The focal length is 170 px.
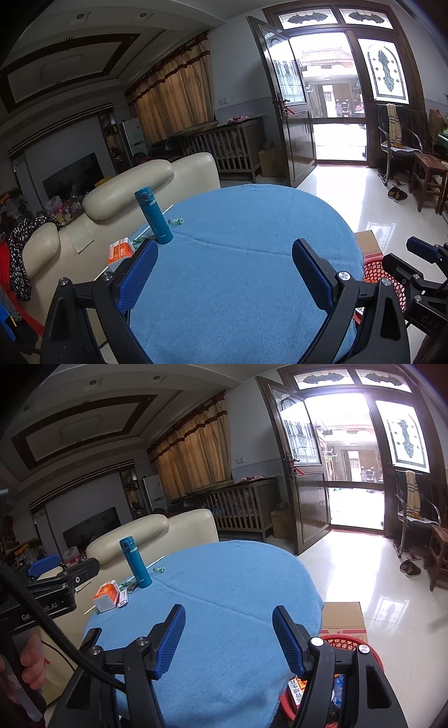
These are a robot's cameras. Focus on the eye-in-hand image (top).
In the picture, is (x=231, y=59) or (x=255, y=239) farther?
(x=231, y=59)

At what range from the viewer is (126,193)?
0.693 m

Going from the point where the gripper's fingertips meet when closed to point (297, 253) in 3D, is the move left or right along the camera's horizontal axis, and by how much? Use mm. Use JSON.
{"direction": "right", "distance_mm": 48}

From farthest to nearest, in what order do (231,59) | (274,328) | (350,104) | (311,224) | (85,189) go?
(85,189)
(231,59)
(350,104)
(311,224)
(274,328)

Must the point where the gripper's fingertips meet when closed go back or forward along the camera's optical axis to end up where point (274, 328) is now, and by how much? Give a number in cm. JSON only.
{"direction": "forward", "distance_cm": 11.8}

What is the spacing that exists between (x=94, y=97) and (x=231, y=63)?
3.658m

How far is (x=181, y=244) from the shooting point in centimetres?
57.5

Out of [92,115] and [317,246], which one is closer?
[317,246]

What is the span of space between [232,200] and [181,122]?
3.088 meters

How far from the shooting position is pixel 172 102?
315.2 cm

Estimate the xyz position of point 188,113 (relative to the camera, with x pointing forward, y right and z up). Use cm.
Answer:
(310.8, -69.6, 156.5)

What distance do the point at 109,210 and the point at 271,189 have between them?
0.736 meters

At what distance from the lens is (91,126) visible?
322.7cm

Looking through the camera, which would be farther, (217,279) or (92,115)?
(92,115)

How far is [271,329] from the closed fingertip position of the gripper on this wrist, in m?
0.278

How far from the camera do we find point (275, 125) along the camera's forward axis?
236.3 centimetres

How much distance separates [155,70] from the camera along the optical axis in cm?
291.0

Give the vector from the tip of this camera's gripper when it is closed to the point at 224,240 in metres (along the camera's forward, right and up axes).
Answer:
(0.416, 0.002, -0.123)

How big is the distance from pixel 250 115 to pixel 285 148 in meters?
0.947

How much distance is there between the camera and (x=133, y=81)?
334.9cm

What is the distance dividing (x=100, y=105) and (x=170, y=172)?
4.414 meters

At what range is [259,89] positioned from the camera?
7.373 feet

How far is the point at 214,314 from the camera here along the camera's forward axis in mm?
311

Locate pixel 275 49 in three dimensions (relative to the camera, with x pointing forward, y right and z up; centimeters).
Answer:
(139.8, 60.3, 163.7)

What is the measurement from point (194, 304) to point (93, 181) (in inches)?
169.99

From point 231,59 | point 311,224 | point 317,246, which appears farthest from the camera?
point 231,59

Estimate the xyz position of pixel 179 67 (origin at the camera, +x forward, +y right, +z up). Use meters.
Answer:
(2.614, -0.868, 2.434)
